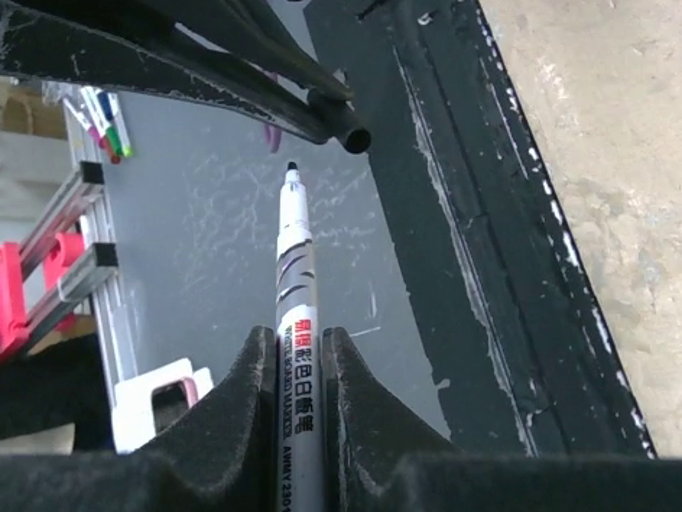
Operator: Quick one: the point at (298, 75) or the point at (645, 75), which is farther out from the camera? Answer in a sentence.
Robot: It's the point at (645, 75).
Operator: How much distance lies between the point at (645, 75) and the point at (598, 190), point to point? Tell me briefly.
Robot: approx 5.8 centimeters
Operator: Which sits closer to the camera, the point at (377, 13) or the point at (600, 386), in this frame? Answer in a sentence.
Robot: I'd say the point at (600, 386).
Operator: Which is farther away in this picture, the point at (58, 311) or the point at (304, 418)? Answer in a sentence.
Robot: It's the point at (58, 311).
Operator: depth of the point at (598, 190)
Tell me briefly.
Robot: 32.7 centimeters, roughly.
